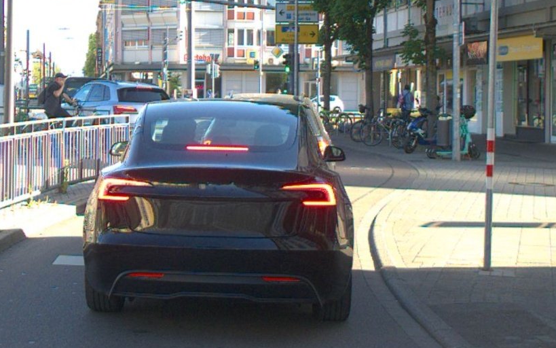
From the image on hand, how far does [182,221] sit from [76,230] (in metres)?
5.10

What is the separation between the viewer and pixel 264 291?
6.83 m

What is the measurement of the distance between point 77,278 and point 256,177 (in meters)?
2.66

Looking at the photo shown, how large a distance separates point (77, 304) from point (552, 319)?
3.26 m

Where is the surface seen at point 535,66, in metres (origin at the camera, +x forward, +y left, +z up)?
(37.63, -8.50, 3.45)

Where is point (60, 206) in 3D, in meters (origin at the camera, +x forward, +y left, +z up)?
(12.63, 2.53, -0.38)

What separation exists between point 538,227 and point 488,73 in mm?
27090

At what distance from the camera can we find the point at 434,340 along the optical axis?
722 centimetres

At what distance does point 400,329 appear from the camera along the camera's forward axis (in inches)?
293

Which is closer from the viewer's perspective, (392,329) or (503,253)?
(392,329)

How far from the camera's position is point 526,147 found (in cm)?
3109

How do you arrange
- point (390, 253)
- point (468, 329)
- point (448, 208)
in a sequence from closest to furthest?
1. point (468, 329)
2. point (390, 253)
3. point (448, 208)

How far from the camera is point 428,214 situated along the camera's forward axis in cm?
1424

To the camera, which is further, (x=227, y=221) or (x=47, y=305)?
(x=47, y=305)

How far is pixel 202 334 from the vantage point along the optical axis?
272 inches

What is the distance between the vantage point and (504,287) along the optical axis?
29.5ft

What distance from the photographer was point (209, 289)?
22.4 feet

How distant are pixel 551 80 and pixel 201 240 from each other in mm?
28513

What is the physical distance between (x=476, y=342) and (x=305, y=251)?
119 centimetres

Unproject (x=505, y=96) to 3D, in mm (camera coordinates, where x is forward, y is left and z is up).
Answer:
(37508, -7514, 2502)

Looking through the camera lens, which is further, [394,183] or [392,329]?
[394,183]

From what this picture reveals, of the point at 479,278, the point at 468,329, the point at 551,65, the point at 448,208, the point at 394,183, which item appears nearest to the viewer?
the point at 468,329

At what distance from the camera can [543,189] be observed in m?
18.2
